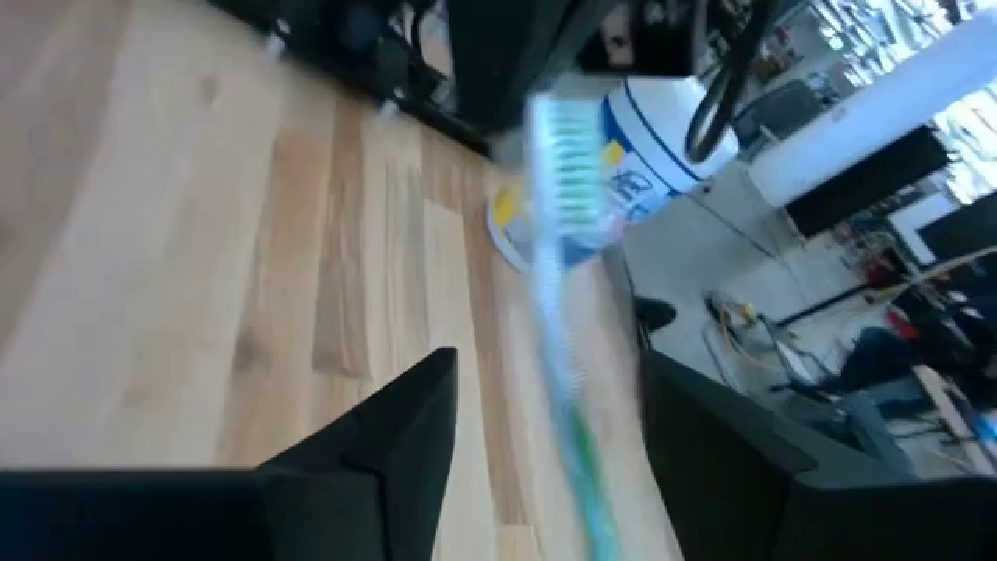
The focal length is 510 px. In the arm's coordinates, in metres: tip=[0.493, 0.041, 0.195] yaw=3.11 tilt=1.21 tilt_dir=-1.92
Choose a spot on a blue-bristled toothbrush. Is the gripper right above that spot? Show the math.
Blue-bristled toothbrush: pixel (566, 142)
Going straight down, the gripper lands at: (547, 368)
Error right in the picture ~ -0.019 m, after correcting for the viewing angle (in raw pixels, the point is right of the landing spot)
Error up in the picture ~ 0.034 m
Picture right, in the arm's axes = (cos(yaw), sin(yaw)) = (cos(3.11), sin(3.11)) = (-1.000, 0.032)
Picture up, in the arm's axes = (-sin(yaw), cos(yaw)) = (-0.032, -1.000)
Move = error right * picture right + error up * picture up = -0.019 * (-1.000, 0.032) + 0.034 * (-0.032, -1.000) = (0.018, -0.035) m
New position = tip + move = (0.493, 0.041) + (0.018, -0.035) = (0.511, 0.006) m
Distance to move = sqrt(0.018**2 + (-0.035)**2) = 0.039 m
Lined up (within 0.02 m)? 0.039 >= 0.02, so no
